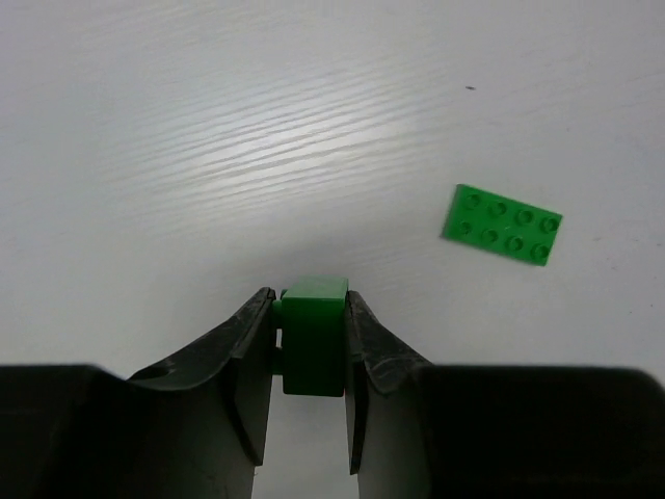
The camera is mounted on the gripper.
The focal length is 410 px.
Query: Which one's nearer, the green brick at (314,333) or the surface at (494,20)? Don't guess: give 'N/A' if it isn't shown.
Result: green brick at (314,333)
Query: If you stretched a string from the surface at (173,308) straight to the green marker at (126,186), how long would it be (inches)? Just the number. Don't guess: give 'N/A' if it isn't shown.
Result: N/A
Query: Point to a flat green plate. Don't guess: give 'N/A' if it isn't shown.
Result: (504,224)
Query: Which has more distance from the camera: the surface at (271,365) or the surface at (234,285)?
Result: surface at (234,285)
